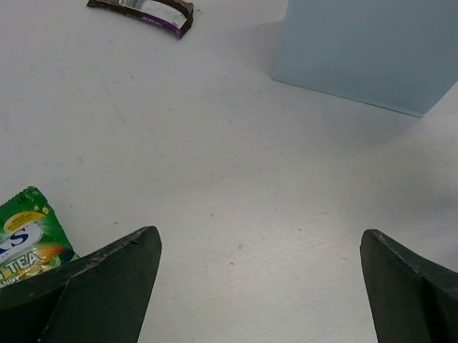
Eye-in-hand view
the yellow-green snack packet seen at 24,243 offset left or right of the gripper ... Left by 8.2 inches
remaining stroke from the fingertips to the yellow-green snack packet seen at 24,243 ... 3.3 inches
